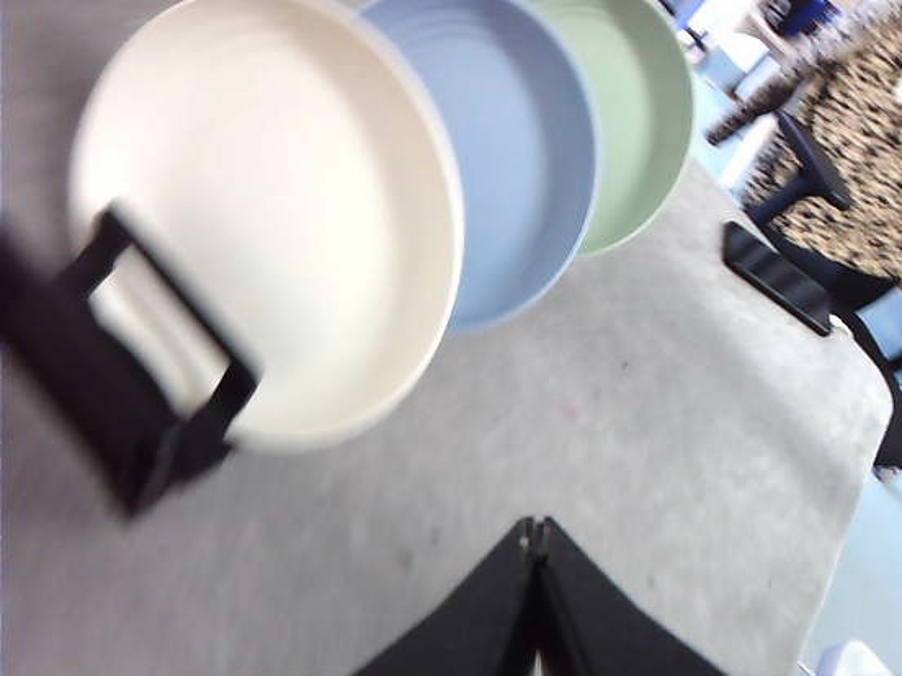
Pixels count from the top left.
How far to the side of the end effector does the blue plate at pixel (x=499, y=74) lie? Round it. left 2 cm
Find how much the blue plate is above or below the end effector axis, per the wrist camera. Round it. up 9 cm
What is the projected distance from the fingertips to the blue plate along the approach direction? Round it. 34 cm
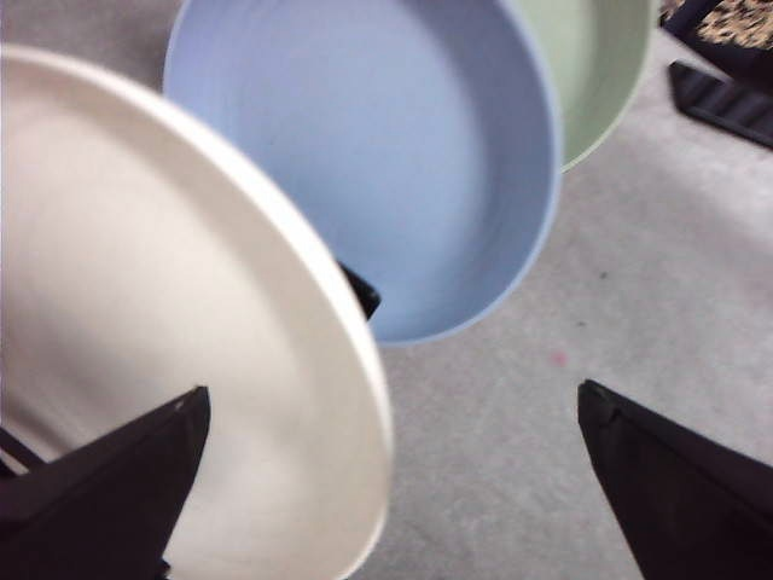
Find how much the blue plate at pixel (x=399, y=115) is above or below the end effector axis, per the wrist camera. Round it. up 6 cm
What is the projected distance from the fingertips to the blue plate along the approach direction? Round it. 14 cm
